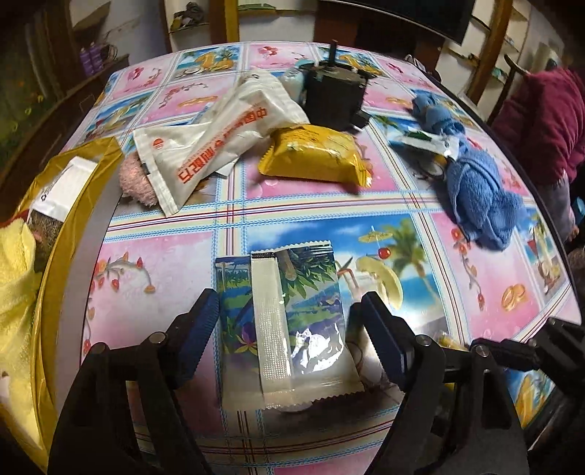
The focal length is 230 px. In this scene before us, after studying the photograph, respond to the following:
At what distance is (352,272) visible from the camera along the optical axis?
131mm

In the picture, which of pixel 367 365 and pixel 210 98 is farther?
pixel 210 98

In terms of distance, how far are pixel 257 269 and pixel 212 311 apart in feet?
0.106

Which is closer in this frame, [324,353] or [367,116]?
[324,353]

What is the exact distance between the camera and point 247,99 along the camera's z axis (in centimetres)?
13.1

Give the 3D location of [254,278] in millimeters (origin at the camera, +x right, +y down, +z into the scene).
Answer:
(-18, 21, 115)

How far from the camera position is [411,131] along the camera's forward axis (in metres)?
0.187

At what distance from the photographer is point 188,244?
13.6 centimetres

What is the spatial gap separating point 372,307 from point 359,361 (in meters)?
0.035

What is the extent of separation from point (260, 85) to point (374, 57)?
1.491 feet

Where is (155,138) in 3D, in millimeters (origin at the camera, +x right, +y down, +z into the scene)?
(-101, -76, 135)

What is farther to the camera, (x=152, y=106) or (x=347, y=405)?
(x=152, y=106)

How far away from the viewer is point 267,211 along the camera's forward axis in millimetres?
151

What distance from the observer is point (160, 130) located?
13.5 cm

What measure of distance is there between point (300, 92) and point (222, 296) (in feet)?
0.586

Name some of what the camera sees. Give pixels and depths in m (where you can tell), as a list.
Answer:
- bench (176, 270): 0.127 m
- yellow cloth (15, 278)
- sachet (289, 322): 0.104 m
- gold bag (73, 172)

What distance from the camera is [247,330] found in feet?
0.337

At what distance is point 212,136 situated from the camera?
0.134 metres
